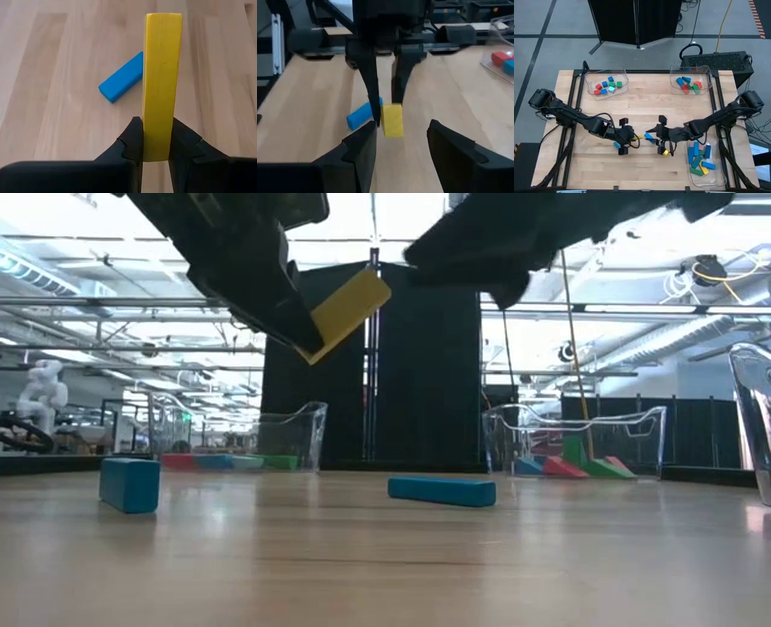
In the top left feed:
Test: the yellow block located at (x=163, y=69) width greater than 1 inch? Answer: no
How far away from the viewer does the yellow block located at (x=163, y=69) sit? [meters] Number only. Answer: 0.076
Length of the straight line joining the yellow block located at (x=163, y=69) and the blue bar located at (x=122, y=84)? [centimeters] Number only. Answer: 13.9
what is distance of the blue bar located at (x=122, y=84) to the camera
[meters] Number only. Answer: 0.212
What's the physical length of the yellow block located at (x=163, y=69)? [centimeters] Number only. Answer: 6.9
